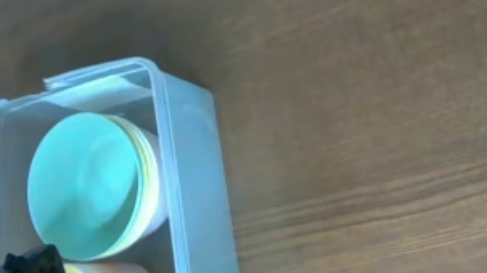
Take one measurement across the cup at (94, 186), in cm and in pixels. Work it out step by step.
Actual size ≈ 11.9 cm
Opposite edges: (84, 113), (104, 256)
Size in the image = √((104 − 84)² + (256 − 113)²) = 144 px
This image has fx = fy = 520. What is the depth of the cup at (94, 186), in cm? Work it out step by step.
Distance = focal length × actual size ÷ size in the image = 520 × 11.9 ÷ 144 = 43.0 cm
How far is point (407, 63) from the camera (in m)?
0.419
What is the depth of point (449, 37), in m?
0.410
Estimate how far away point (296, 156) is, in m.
0.440
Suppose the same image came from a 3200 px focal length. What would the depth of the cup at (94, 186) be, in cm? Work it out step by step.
Distance = focal length × actual size ÷ size in the image = 3200 × 11.9 ÷ 144 = 264.4 cm
